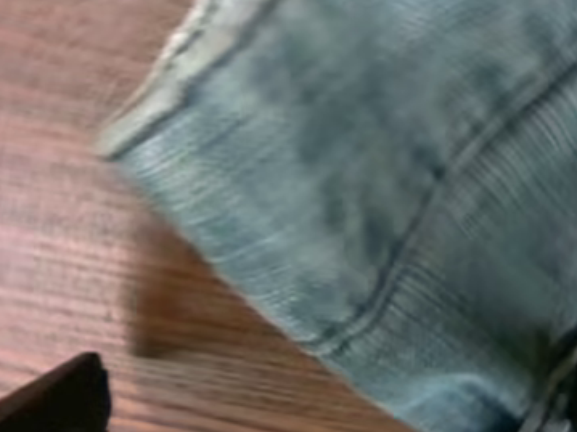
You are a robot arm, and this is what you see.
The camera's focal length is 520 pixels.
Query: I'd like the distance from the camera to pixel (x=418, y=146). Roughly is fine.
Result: The camera is 4 inches from pixel (x=418, y=146).
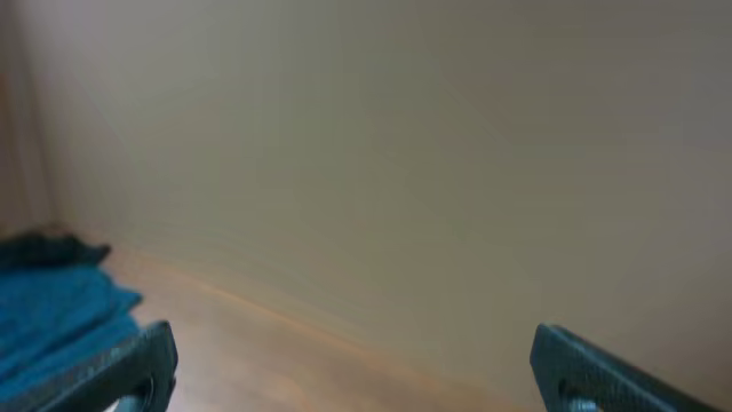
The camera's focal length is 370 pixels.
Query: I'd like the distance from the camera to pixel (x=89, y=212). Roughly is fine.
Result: The camera is 35 inches from pixel (x=89, y=212).
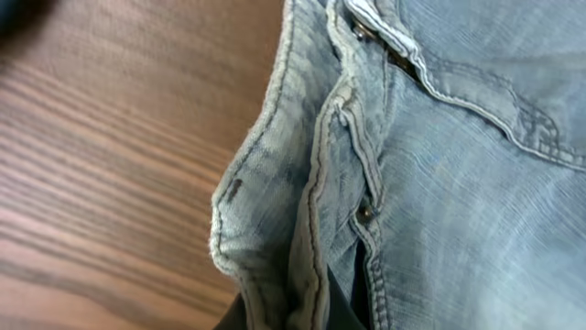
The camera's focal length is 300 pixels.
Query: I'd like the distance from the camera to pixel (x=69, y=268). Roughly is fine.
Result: The camera is 7 inches from pixel (x=69, y=268).
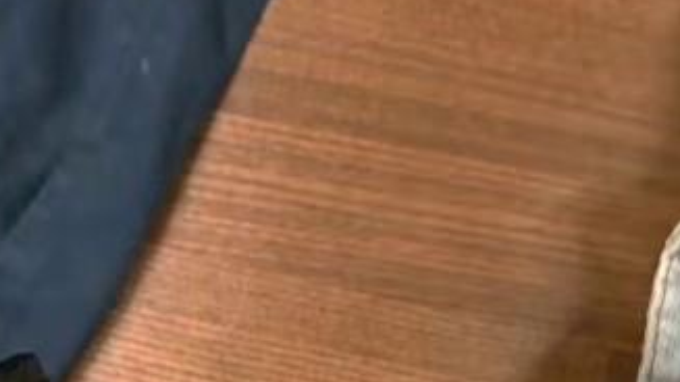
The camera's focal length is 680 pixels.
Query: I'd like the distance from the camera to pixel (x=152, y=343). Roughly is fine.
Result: The camera is 7 inches from pixel (x=152, y=343).
